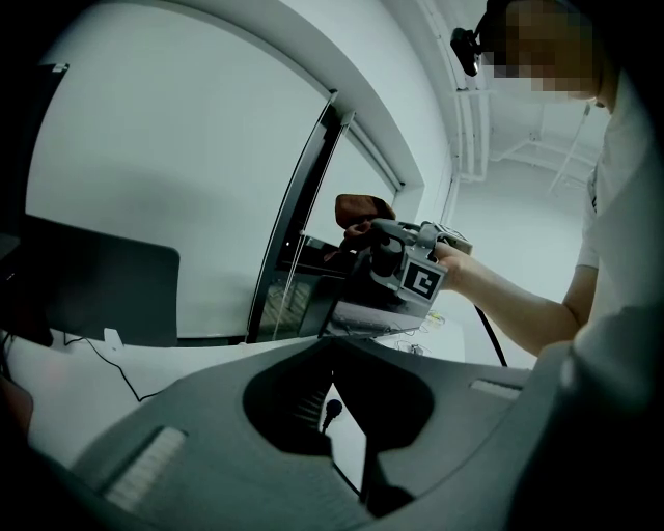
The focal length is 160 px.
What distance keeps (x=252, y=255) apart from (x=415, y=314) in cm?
72.0

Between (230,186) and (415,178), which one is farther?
(415,178)

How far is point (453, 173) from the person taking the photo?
1775 millimetres

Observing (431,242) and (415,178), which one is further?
(415,178)

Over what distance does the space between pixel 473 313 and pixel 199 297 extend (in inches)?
105.62

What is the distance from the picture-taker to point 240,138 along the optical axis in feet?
1.192

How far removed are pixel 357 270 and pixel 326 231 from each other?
453 mm

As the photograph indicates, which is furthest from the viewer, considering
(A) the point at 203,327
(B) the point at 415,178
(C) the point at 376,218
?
(B) the point at 415,178

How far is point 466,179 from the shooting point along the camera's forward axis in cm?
174.0

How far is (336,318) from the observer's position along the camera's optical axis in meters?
0.399

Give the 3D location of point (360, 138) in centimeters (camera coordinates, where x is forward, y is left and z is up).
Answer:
(71.4, -15.3, 68.2)

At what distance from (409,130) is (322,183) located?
624mm

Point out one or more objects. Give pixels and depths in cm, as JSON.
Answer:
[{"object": "cloth", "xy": [362, 206], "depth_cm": 30.1}]

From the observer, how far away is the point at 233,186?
1.344 ft

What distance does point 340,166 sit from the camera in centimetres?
70.5

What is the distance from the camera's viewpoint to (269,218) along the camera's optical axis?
1.734 feet

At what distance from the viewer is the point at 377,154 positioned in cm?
81.6

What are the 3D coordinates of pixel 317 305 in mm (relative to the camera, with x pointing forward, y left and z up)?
(506, 48, -141)
